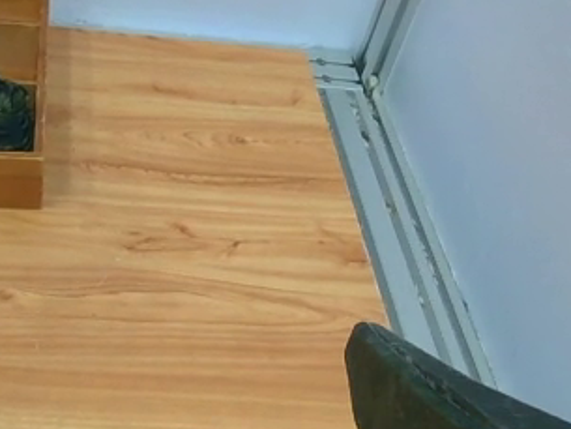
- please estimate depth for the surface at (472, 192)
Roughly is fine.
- 0.62 metres.
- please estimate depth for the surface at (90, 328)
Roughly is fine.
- 0.45 metres.
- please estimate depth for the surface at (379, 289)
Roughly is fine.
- 0.56 metres.
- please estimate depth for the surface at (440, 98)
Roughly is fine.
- 0.69 metres.
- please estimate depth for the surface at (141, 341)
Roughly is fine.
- 0.45 metres.
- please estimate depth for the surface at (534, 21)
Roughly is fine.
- 0.56 metres.
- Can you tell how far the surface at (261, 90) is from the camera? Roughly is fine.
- 0.69 metres.
